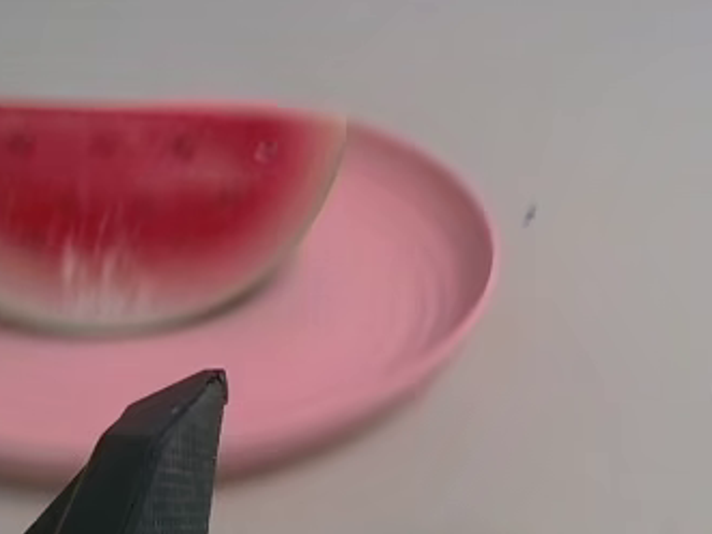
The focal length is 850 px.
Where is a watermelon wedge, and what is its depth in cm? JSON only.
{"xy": [84, 203], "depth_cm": 22.3}
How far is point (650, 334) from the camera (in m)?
0.280
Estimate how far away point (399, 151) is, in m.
0.323
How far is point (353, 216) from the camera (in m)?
0.312
